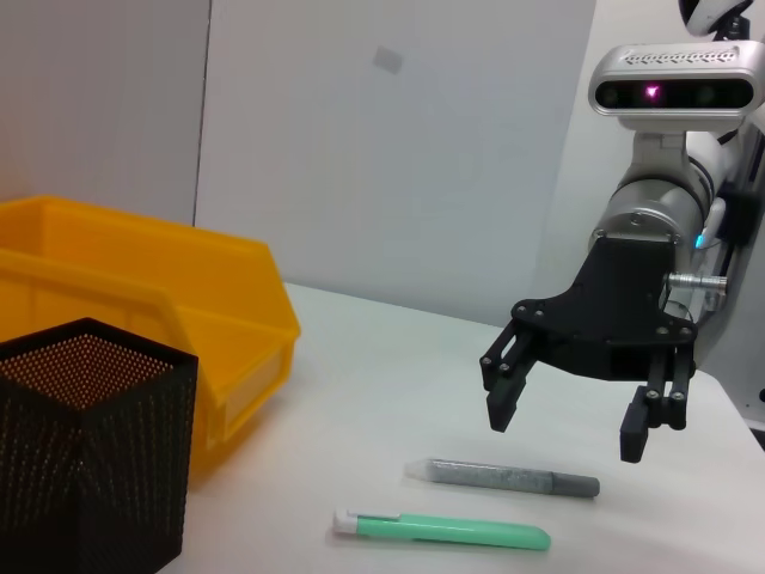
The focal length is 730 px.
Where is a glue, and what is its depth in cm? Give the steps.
Position in the image: (503, 476)
Opposite edges: (405, 468), (599, 488)
Span in the image = sqrt((599 - 405)**2 + (488 - 468)**2) = 195 px
Actual span ~ 12.9 cm
Distance from the camera = focal length * actual span / span in the image = 730 * 12.9 / 195 = 48.3 cm
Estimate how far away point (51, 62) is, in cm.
54.8
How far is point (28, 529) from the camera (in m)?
0.311
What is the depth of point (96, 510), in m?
0.305
